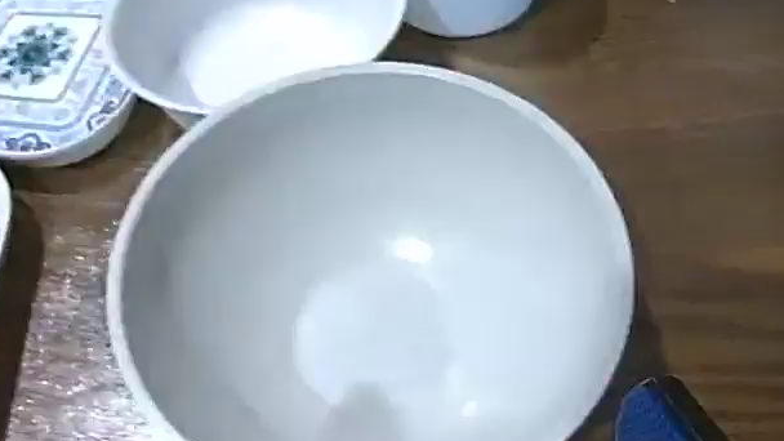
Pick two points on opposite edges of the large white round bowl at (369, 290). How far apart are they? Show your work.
Real size: about 14.1 cm
Edge pixels: (106, 292), (635, 292)
Size in pixels = 635 - 106 = 529 px
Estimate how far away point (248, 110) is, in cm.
24.9
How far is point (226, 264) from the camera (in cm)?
24.9
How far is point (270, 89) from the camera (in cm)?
25.1
